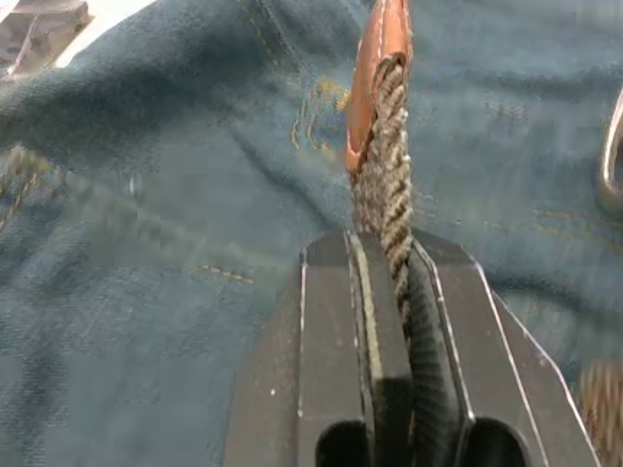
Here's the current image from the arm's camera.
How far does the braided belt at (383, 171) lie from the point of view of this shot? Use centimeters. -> About 8.7 centimeters
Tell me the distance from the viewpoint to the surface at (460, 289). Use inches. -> About 2.7 inches
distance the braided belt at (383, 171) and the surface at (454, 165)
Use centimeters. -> About 7.8 centimeters
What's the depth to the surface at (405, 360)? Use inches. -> About 2.4 inches
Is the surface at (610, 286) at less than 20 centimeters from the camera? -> Yes
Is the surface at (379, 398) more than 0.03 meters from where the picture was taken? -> Yes
